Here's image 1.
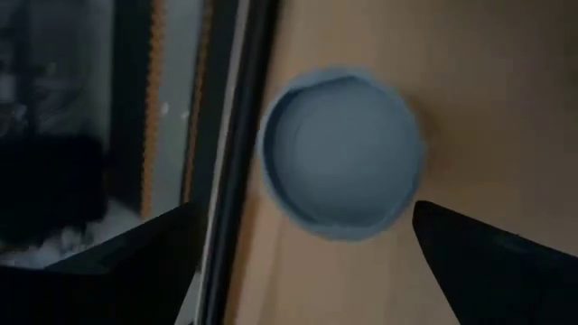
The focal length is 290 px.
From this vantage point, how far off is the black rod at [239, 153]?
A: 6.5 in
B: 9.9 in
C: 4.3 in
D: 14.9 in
B
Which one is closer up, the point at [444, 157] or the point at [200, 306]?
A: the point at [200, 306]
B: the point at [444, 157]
B
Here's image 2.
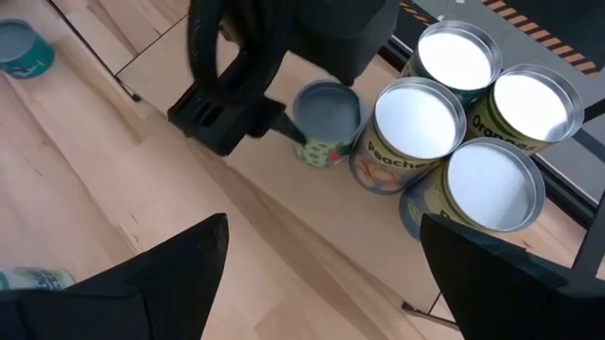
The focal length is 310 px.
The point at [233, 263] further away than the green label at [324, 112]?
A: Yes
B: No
A
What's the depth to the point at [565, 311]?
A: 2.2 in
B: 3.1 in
A
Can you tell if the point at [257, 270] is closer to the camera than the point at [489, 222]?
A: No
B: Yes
A
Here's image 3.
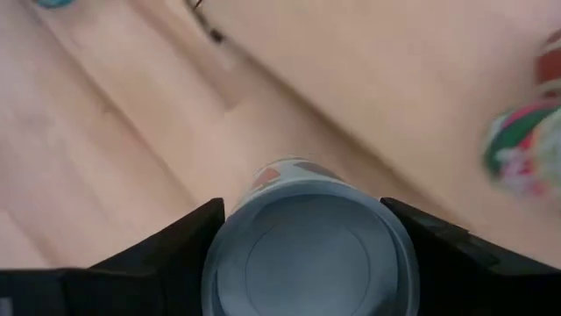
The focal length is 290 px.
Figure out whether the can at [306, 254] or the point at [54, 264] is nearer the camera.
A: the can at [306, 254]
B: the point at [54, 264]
A
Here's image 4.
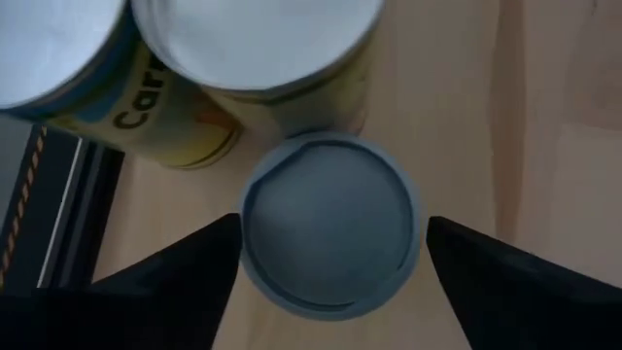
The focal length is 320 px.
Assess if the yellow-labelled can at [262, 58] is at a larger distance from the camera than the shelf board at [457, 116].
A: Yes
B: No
B
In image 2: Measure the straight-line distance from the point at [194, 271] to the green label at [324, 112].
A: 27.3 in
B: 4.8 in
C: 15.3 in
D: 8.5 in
D
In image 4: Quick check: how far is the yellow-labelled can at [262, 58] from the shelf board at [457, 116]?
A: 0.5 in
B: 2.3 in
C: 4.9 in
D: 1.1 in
C
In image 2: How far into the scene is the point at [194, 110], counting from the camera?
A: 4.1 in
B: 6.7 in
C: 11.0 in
B
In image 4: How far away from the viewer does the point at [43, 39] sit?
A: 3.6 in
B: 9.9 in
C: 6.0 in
A
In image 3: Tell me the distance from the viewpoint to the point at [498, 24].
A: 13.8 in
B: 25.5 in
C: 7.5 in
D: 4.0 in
C
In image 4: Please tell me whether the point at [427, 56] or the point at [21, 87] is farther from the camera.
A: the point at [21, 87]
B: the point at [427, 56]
B
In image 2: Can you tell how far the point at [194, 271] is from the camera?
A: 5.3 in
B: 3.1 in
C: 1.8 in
B
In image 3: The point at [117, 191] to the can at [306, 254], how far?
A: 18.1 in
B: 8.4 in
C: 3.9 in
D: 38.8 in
B
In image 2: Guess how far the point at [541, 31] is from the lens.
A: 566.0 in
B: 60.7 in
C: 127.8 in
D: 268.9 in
B
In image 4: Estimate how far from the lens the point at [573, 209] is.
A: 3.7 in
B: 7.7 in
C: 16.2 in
B
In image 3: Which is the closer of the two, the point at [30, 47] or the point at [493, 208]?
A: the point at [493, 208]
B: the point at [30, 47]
A
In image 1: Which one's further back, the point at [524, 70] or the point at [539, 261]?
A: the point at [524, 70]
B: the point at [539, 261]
A
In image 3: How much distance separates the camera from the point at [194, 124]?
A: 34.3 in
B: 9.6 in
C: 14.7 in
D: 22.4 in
B
